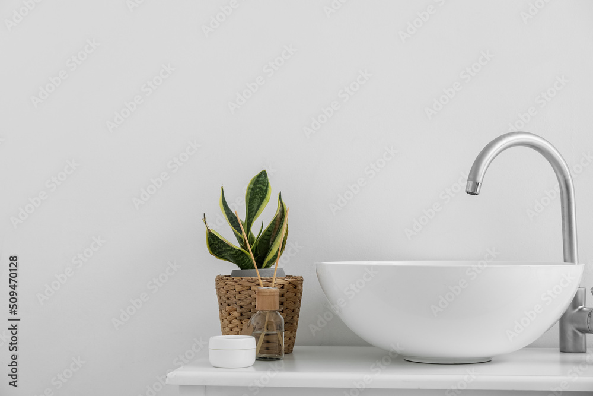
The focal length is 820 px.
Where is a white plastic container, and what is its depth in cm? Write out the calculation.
Position in the image: (232, 351)
Edge pixels: (208, 351), (255, 350)
Size in pixels = √((255 − 208)² + (351 − 350)²) = 47 px
True size ≈ 6.8 cm
Depth = focal length × true size ÷ size in pixels = 820 × 6.8 ÷ 47 = 118.6 cm
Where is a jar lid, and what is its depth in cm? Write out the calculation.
Position in the image: (232, 342)
Edge pixels: (208, 342), (255, 342)
Size in pixels = 255 − 208 = 47 px
True size ≈ 6.8 cm
Depth = focal length × true size ÷ size in pixels = 820 × 6.8 ÷ 47 = 118.6 cm
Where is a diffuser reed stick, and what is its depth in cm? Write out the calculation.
Position in the image: (249, 248)
Edge pixels: (235, 210), (262, 287)
Size in pixels = √((262 − 235)² + (287 − 210)²) = 82 px
True size ≈ 12.9 cm
Depth = focal length × true size ÷ size in pixels = 820 × 12.9 ÷ 82 = 129.0 cm
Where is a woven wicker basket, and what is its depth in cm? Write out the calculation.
Position in the image: (246, 303)
Edge pixels: (218, 298), (300, 308)
Size in pixels = √((300 − 218)² + (308 − 298)²) = 83 px
True size ≈ 13.3 cm
Depth = focal length × true size ÷ size in pixels = 820 × 13.3 ÷ 83 = 131.4 cm
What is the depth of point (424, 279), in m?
1.156
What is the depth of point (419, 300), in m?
1.155
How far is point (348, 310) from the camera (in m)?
1.221
